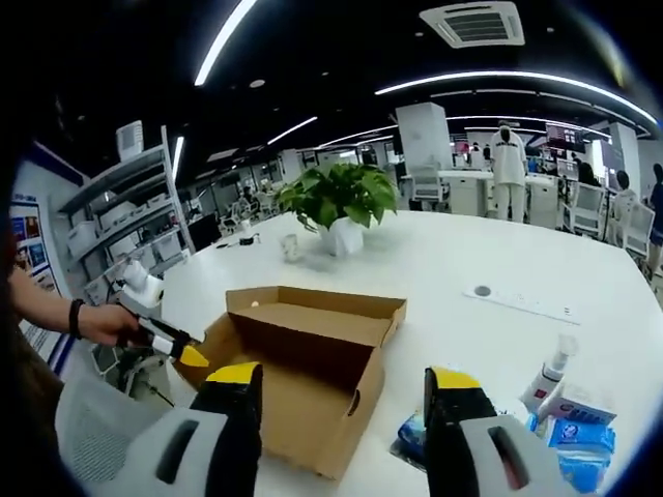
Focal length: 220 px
(1) Is point (523, 208) farther from the camera than point (328, 342), or is it the other way around?
A: point (328, 342) B: point (523, 208)
Solution: B
(2) How far away from the viewer does point (171, 236) sit?
A: 3.9 ft B: 5.5 ft
Solution: B
(3) Find the difference in distance from the camera, point (286, 161) versus point (182, 345).
A: 26.6 ft B: 17.1 ft
Solution: B
(4) Work out how far point (316, 117) is from the camera's viewpoint.
A: 9.7 ft B: 14.3 ft
Solution: B
(5) How much distance separates the camera from point (199, 210)?
A: 10.0 ft B: 16.3 ft
Solution: B
(6) dist point (523, 208) to point (286, 161)?
A: 9.8 ft B: 18.5 ft
Solution: B
(7) Can you estimate how far point (328, 342) is from point (199, 210)?
A: 44.3 ft B: 20.8 ft
Solution: B
